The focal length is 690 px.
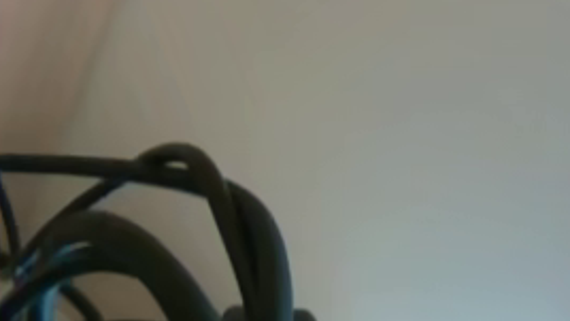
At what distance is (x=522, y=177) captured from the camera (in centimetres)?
57.9

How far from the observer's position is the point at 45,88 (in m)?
0.66

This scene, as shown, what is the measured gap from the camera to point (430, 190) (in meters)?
0.63

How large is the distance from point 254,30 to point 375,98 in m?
0.12

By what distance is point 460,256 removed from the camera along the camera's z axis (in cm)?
65.7

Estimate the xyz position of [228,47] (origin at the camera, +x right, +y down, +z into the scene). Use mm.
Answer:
(-53, -106, 637)

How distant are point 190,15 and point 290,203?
0.22 m

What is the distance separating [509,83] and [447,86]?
0.05 meters

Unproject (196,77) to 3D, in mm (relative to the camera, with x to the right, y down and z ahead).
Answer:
(-87, -83, 675)

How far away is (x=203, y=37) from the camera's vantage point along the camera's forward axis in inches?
25.32

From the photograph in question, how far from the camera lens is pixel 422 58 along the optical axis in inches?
21.95

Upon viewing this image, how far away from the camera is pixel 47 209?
82.5 centimetres

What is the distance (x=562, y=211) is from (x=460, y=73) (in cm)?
14.7

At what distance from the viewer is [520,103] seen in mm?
542

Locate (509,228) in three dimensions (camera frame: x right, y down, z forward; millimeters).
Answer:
(197, 59, 615)

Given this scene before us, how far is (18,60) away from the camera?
22.08 inches

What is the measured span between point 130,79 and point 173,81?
0.178 ft
